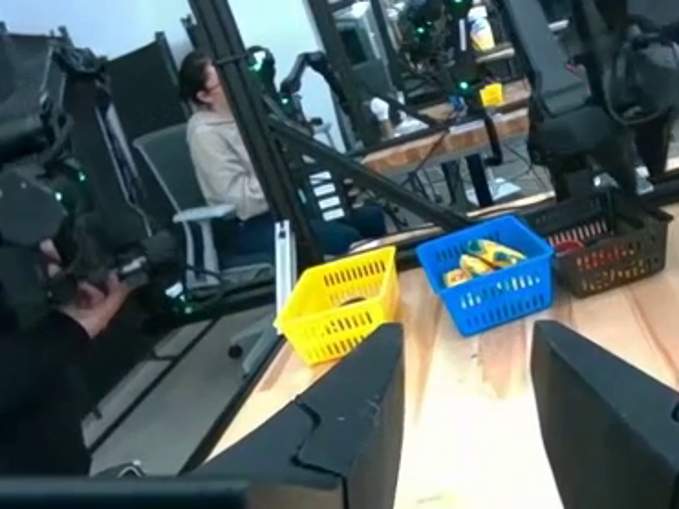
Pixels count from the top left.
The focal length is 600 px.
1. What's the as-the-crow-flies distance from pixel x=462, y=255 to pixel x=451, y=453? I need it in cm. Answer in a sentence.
The vector from pixel x=462, y=255 to pixel x=451, y=453 has a length of 28.7 centimetres.
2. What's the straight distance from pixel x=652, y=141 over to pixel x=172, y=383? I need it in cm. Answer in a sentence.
In the real scene, pixel x=652, y=141 and pixel x=172, y=383 are separated by 280.7 centimetres, point to point.
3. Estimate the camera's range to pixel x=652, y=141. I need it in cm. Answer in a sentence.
Along the camera's viewing axis, pixel x=652, y=141 is 53.9 centimetres out.
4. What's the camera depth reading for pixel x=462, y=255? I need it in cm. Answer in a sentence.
Along the camera's viewing axis, pixel x=462, y=255 is 64.9 centimetres out.
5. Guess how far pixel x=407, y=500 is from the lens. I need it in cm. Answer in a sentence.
Measured from the camera, pixel x=407, y=500 is 37.7 centimetres away.
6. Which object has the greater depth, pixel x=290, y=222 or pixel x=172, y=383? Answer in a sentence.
Of pixel x=290, y=222 and pixel x=172, y=383, the camera is farther from pixel x=172, y=383.
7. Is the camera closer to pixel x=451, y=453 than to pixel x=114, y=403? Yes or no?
Yes.
